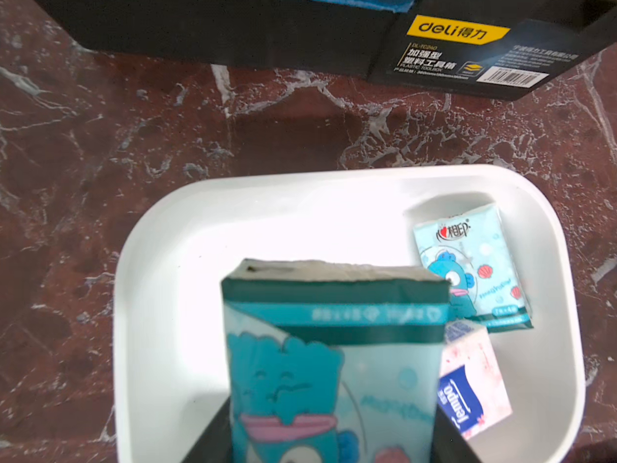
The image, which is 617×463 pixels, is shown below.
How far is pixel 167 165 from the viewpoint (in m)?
0.234

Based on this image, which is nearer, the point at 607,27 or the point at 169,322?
the point at 607,27

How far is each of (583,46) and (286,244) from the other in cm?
21.2

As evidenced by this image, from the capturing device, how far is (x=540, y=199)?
18.5cm

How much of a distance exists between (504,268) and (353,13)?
16.1cm

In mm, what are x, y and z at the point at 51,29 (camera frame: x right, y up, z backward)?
(-176, 131, -232)

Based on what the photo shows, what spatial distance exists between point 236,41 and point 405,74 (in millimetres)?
115

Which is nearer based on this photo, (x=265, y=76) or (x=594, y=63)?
(x=265, y=76)

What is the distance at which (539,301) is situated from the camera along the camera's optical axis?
0.658ft

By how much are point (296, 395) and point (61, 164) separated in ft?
0.779

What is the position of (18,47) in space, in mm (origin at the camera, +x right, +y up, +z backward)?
(-195, 117, -230)

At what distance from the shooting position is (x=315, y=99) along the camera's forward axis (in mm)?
245

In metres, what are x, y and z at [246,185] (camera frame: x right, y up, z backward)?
(-0.031, 0.023, -0.171)

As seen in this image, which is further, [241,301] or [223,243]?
[223,243]

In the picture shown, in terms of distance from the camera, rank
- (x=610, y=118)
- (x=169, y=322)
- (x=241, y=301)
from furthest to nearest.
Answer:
(x=610, y=118)
(x=169, y=322)
(x=241, y=301)

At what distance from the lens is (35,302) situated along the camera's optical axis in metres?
0.222

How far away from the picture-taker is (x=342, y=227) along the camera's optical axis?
0.235 meters

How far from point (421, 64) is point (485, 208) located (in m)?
0.097

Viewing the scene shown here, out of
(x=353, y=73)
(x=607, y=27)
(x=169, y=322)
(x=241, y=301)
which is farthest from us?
(x=353, y=73)

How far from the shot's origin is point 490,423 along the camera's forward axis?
0.611 feet

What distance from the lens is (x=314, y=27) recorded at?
0.184 m

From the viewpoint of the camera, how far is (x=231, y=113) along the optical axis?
0.239 m

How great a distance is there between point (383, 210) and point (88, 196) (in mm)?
200
